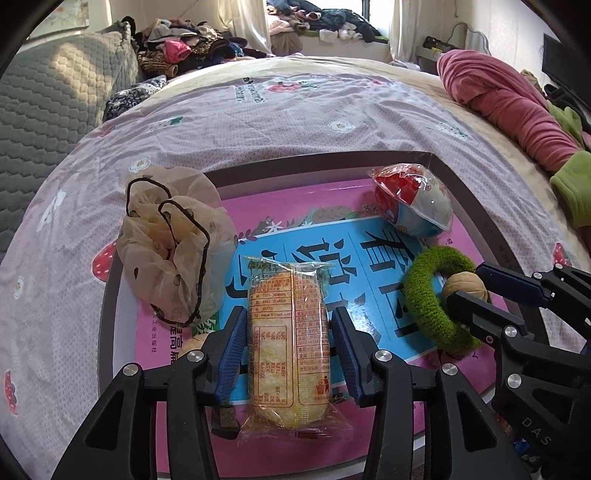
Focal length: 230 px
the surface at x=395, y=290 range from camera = 14.4 centimeters
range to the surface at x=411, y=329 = 12.7 centimeters
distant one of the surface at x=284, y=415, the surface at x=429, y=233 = the surface at x=429, y=233
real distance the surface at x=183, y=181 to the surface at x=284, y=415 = 15.1 centimeters
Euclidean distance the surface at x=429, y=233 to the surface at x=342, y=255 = 6.9 centimeters
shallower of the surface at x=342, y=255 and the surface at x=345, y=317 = the surface at x=345, y=317
